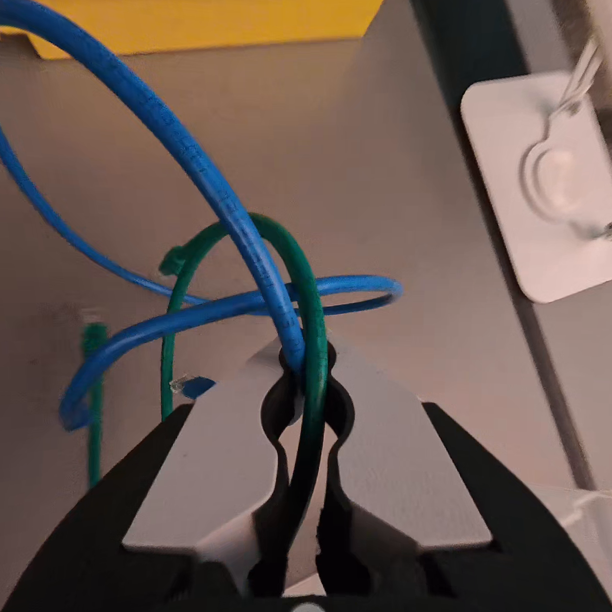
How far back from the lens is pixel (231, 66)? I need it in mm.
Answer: 347 millimeters
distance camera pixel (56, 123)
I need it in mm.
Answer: 299 millimeters
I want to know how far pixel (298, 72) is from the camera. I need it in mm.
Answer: 363 millimeters
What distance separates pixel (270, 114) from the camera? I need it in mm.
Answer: 347 millimeters
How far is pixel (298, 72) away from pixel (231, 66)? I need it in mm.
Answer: 57 millimeters
